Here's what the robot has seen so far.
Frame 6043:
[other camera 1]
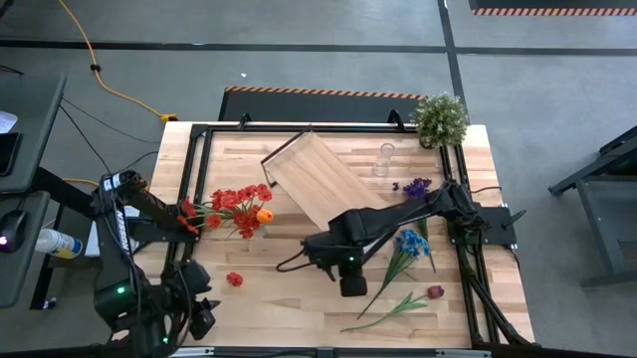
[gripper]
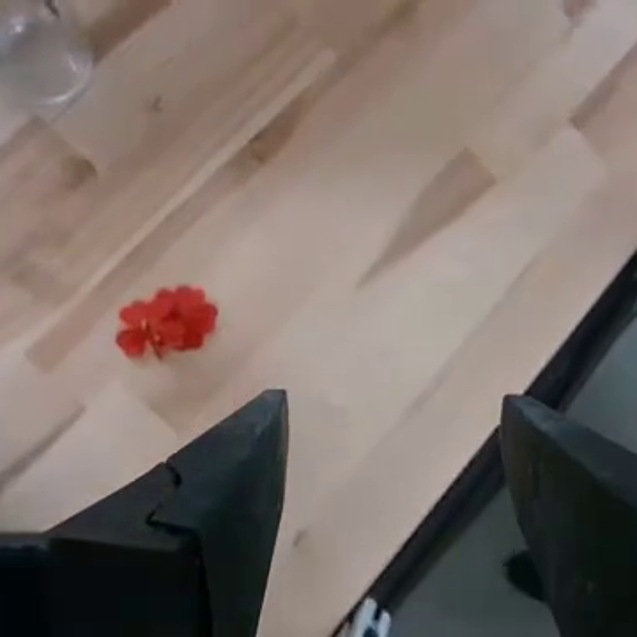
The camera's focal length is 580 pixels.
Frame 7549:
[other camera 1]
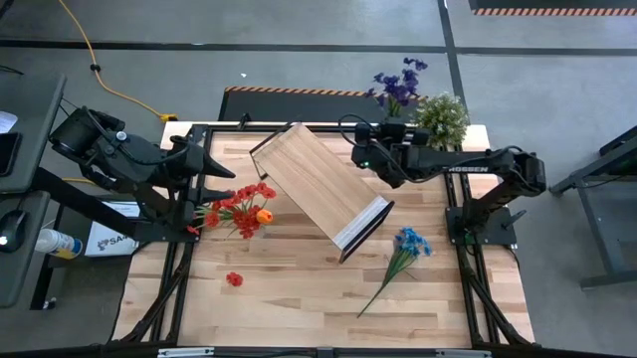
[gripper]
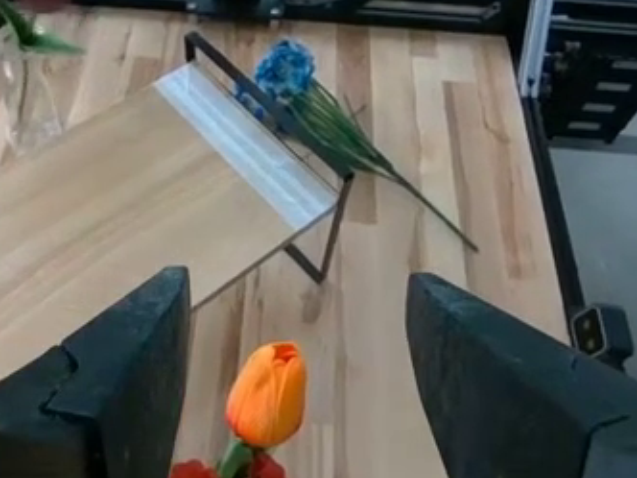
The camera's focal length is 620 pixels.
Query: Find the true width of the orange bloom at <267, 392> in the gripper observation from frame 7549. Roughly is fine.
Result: 3 cm.
